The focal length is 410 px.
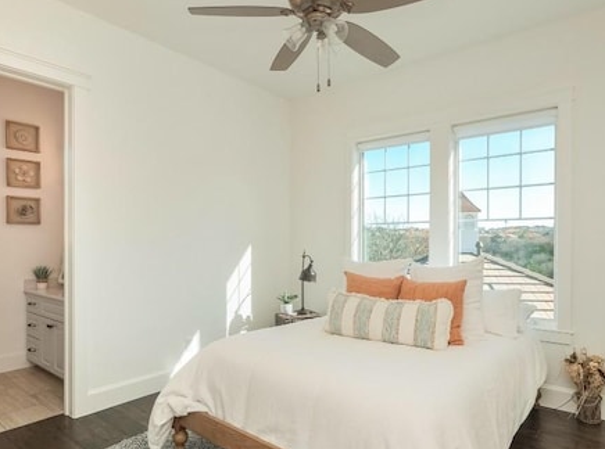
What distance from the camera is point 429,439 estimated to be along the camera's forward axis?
1365 mm

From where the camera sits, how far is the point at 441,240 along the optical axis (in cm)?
353

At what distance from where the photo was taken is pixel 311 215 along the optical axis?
14.9ft

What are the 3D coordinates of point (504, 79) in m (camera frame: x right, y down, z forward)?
(1.64, -1.16, 3.26)

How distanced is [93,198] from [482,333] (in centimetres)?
291

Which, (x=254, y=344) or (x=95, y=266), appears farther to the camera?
(x=95, y=266)

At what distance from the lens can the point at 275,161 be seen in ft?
15.2

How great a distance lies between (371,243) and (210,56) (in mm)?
2310

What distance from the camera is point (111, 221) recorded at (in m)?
3.21

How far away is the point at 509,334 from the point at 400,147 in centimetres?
211

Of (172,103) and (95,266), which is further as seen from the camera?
(172,103)

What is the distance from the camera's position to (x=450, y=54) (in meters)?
3.55

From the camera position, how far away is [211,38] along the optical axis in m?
3.42

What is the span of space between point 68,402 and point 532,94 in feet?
13.6

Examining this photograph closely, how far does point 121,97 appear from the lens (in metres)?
3.33

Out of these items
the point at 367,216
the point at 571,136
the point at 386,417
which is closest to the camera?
the point at 386,417

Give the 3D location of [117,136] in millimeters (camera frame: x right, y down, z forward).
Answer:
(-1424, -671, 3282)

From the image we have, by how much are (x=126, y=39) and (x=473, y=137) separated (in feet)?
9.69

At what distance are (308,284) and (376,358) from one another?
250cm

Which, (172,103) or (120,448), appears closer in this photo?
(120,448)

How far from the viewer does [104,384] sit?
122 inches

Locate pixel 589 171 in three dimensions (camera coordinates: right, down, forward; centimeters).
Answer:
(208, -38, 285)

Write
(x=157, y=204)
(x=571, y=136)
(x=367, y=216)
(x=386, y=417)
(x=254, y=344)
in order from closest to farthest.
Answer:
(x=386, y=417) < (x=254, y=344) < (x=571, y=136) < (x=157, y=204) < (x=367, y=216)
